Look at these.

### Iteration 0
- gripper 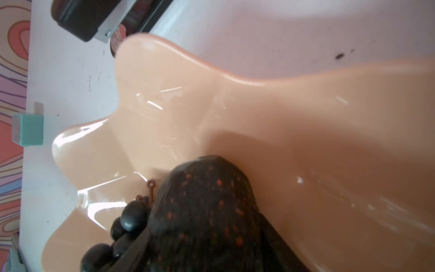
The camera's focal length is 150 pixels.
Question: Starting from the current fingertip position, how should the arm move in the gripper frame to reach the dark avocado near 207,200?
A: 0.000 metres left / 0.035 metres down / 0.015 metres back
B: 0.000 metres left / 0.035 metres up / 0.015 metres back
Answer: B


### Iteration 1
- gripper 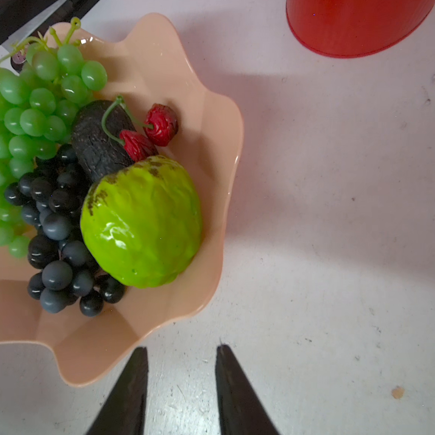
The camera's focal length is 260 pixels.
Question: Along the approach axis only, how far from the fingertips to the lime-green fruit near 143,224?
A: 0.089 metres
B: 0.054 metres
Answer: B

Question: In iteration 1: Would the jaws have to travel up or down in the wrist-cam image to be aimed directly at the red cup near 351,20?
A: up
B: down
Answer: A

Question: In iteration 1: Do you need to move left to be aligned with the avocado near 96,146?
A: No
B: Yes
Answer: B

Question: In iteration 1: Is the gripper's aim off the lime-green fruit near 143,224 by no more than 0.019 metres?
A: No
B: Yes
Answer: A

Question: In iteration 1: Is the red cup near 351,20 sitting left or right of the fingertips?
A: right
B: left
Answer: A

